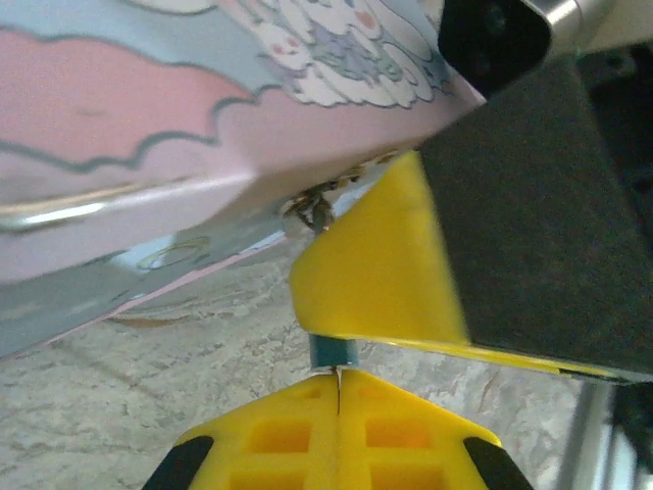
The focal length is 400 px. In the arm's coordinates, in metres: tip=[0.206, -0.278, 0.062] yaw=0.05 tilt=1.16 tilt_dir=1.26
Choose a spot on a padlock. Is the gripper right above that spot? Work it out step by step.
Padlock: pixel (334, 352)
Spot straight below the gripper: (332, 393)
Gap right in the picture ≈ -0.007 m
Gap up in the picture ≈ 0.006 m
Picture right, in the arm's axes = (cos(yaw), sin(yaw)) = (cos(0.05), sin(0.05)) = (0.999, 0.050)
Picture up, in the arm's axes = (-sin(yaw), cos(yaw)) = (-0.050, 0.999)
Move = gap right × picture right + gap up × picture up = -0.007 × (0.999, 0.050) + 0.006 × (-0.050, 0.999) = (-0.007, 0.006) m
Target = tip + move = (0.206, -0.278) + (-0.007, 0.006) = (0.199, -0.272) m
Distance to move = √((-0.007)² + 0.006²) = 0.009 m
Lined up (within 0.02 m)? 0.009 < 0.02, so yes
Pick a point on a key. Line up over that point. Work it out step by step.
Key: pixel (337, 379)
Spot straight below the gripper: (332, 393)
Gap right in the picture ≈ -0.006 m
Gap up in the picture ≈ 0.001 m
Picture right, in the arm's axes = (cos(yaw), sin(yaw)) = (cos(0.05), sin(0.05)) = (0.999, 0.050)
Picture up, in the arm's axes = (-sin(yaw), cos(yaw)) = (-0.050, 0.999)
Move = gap right × picture right + gap up × picture up = -0.006 × (0.999, 0.050) + 0.001 × (-0.050, 0.999) = (-0.006, 0.001) m
Target = tip + move = (0.206, -0.278) + (-0.006, 0.001) = (0.200, -0.277) m
Distance to move = √((-0.006)² + 0.001²) = 0.006 m
Lined up to begin with (within 0.02 m)? 0.006 < 0.02, so yes
